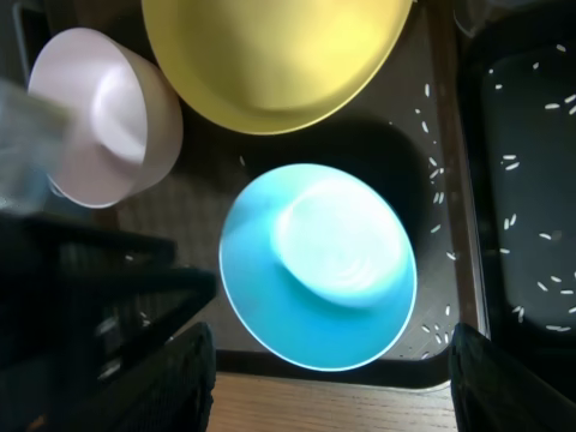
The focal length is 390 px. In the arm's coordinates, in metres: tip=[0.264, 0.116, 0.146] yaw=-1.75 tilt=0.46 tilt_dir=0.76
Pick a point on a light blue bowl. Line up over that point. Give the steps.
Light blue bowl: at (319, 263)
Going straight down, the gripper lands at: (423, 234)
Gap right in the picture ≈ -0.066 m
Gap up in the picture ≈ -0.024 m
Picture right, in the arm's axes = (cos(yaw), sin(yaw)) = (cos(-1.75), sin(-1.75)) = (-0.178, -0.984)
Picture up, in the arm's axes = (-sin(yaw), cos(yaw)) = (0.984, -0.178)
Move = gap right * picture right + gap up * picture up = -0.066 * (-0.178, -0.984) + (-0.024) * (0.984, -0.178) = (-0.012, 0.069) m
New position = tip + move = (0.264, 0.116) + (-0.012, 0.069) = (0.252, 0.185) m
Length of the move = sqrt((-0.012)^2 + 0.069^2) = 0.070 m
Lined up to begin with (within 0.02 m)? 0.070 >= 0.02, so no
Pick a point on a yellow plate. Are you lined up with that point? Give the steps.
Yellow plate: at (268, 61)
Going straight down, the gripper lands at: (423, 234)
Gap right in the picture ≈ -0.103 m
Gap up in the picture ≈ 0.106 m
Picture right, in the arm's axes = (cos(yaw), sin(yaw)) = (cos(-1.75), sin(-1.75)) = (-0.178, -0.984)
Picture up, in the arm's axes = (-sin(yaw), cos(yaw)) = (0.984, -0.178)
Move = gap right * picture right + gap up * picture up = -0.103 * (-0.178, -0.984) + 0.106 * (0.984, -0.178) = (0.123, 0.082) m
New position = tip + move = (0.264, 0.116) + (0.123, 0.082) = (0.387, 0.198) m
Length of the move = sqrt(0.123^2 + 0.082^2) = 0.148 m
Lined up (within 0.02 m)? 0.148 >= 0.02, so no
